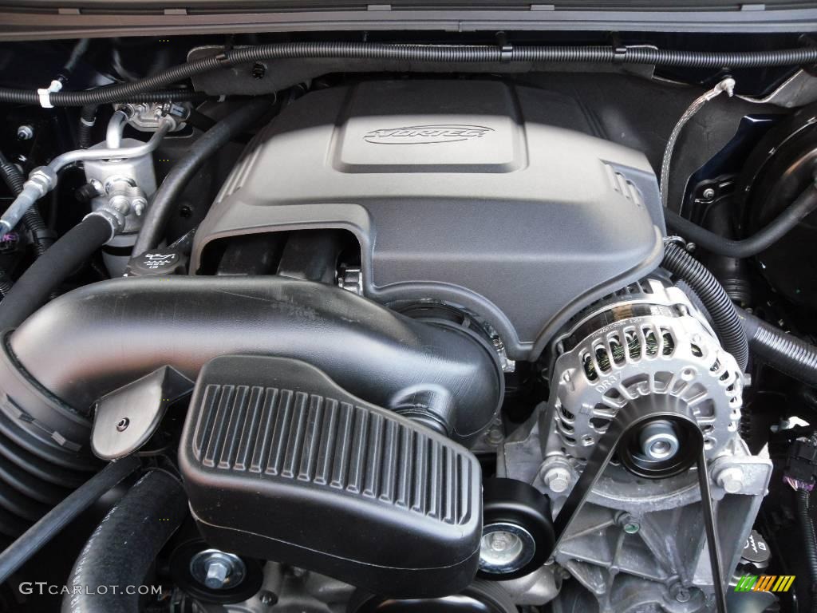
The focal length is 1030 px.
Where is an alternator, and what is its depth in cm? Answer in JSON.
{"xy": [638, 369], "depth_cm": 83.1}
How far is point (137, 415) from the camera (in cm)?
79.5
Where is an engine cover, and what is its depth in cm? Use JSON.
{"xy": [453, 198], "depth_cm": 86.3}
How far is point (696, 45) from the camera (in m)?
1.05
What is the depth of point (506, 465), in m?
0.95
